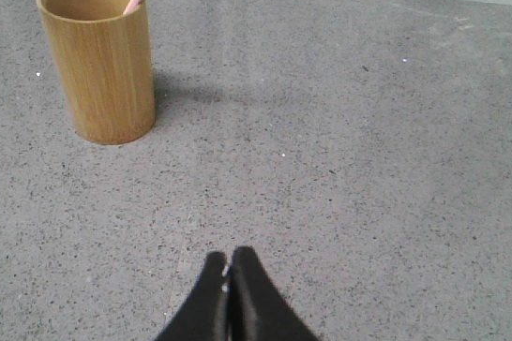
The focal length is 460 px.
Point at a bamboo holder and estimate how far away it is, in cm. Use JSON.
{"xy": [99, 47], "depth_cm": 35.2}
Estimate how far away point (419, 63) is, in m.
0.552
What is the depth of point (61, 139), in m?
0.435
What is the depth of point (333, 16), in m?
0.616
